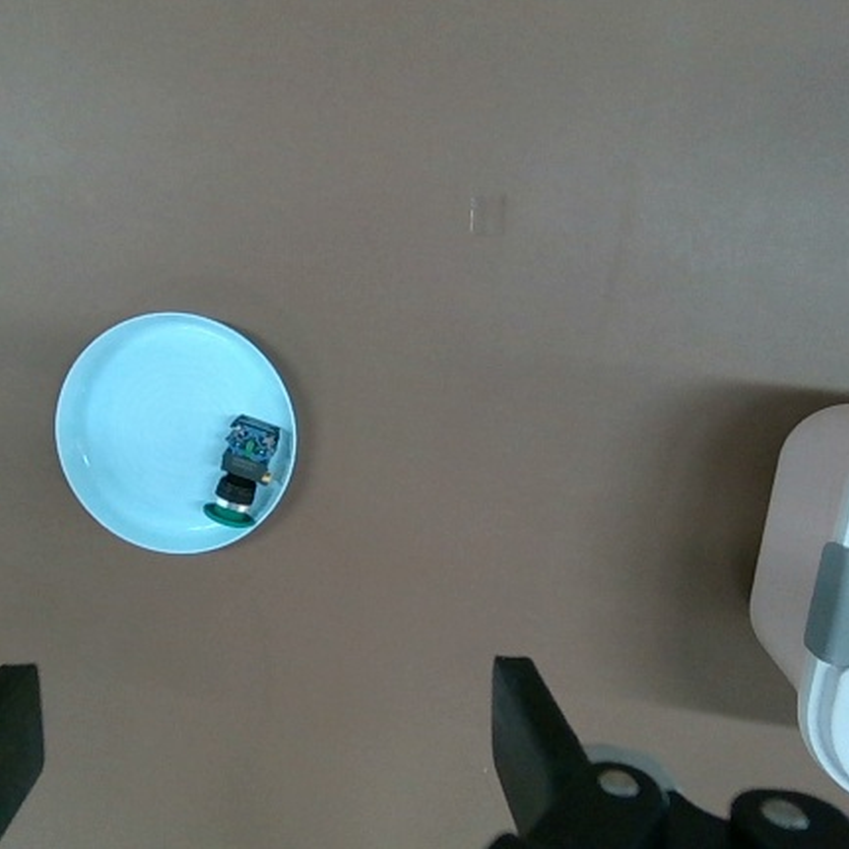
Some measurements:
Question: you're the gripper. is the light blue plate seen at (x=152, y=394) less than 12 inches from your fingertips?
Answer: Nope.

